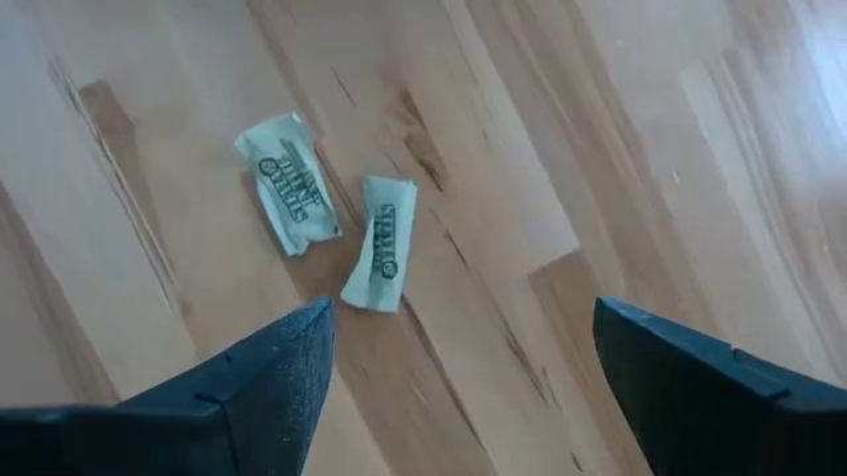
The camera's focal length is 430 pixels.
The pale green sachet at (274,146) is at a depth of 194 mm.
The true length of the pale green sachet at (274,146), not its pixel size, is 59 mm.
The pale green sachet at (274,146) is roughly 29 mm across.
